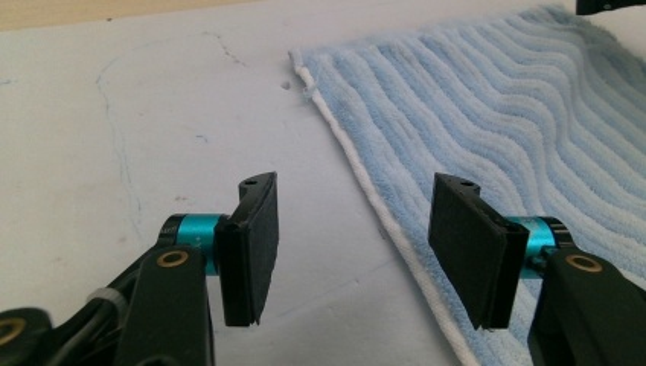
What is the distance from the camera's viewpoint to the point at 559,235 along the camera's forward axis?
7.6 cm

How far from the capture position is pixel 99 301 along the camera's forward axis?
6.2cm

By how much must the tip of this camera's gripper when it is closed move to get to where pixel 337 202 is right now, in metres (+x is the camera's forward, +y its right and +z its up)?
(0.038, -0.003, -0.001)

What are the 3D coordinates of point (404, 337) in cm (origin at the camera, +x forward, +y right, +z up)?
(12.1, 3.0, -5.7)

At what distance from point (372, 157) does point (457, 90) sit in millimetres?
87

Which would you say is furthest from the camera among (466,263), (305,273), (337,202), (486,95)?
(486,95)

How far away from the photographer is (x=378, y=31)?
239 mm

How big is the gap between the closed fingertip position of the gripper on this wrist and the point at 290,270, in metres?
0.04

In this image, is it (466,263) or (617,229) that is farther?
(617,229)

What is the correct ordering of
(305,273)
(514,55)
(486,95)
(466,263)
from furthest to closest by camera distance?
(514,55) → (486,95) → (305,273) → (466,263)

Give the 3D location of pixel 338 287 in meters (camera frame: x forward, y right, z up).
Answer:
(0.129, 0.006, -0.041)

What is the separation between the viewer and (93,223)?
0.13 meters

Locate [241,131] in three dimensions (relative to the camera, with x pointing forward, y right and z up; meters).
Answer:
(0.168, -0.042, 0.026)

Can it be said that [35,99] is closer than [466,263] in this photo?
No

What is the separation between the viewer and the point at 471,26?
260mm

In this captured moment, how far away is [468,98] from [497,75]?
4.0 centimetres

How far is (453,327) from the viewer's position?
12.5 cm

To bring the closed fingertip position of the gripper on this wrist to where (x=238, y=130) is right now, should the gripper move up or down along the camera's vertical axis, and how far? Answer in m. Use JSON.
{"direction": "up", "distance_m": 0.034}

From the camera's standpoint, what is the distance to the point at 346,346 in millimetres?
117

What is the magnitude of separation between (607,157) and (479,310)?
18.1 cm

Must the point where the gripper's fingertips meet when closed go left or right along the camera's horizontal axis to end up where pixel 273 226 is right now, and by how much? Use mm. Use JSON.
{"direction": "left", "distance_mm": 24}

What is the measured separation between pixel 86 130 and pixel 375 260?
0.484ft

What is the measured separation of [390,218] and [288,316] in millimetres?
61

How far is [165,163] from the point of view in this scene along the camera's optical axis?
15.1cm

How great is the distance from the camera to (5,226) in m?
0.13

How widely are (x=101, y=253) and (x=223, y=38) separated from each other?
5.85 inches
